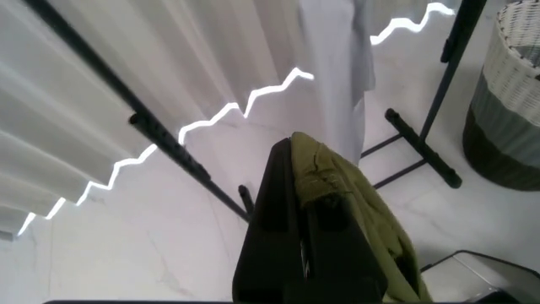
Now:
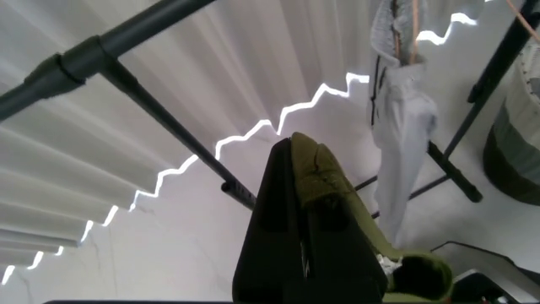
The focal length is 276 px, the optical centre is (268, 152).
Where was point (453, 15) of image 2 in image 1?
[429, 4]
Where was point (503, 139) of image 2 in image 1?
[481, 113]
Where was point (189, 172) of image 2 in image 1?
[149, 162]
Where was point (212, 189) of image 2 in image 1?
[173, 178]
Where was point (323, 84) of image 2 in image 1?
[295, 69]
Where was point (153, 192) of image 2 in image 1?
[106, 184]
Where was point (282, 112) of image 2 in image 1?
[250, 95]
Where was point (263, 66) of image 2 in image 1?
[227, 38]
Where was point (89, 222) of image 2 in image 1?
[31, 214]
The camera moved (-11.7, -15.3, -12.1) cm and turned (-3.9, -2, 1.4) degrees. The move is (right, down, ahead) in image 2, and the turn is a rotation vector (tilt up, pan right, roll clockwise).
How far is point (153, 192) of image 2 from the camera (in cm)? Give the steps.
Same point in image 1: (106, 184)
Lens distortion: small
Corrected for the turn = (106, 184) rotated by (3.9, 2, -1.4) degrees = (120, 168)
Shift in x = 120 − 153 = -33 px
Pixels from centre = 120 − 268 = -148 px
Depth = (focal length × move right − pixels from centre × move ahead) ÷ shift = (276 × (-11.7) − (-148) × (-12.1)) ÷ (-33) = (-3229.2 − 1790.8) ÷ (-33) = -5020 ÷ (-33) = 152.1 cm
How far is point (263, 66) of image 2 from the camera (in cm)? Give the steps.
Same point in image 1: (227, 38)
Lens distortion: small
Corrected for the turn = (227, 38) rotated by (3.9, 2, -1.4) degrees = (233, 17)
Shift in y = 17 − 66 = -49 px
Pixels from centre = 17 − 152 = -135 px
Depth = (focal length × move down − pixels from centre × move ahead) ÷ shift = (276 × (-15.3) − (-135) × (-12.1)) ÷ (-49) = (-4222.8 − 1633.5) ÷ (-49) = -5856.3 ÷ (-49) = 119.5 cm
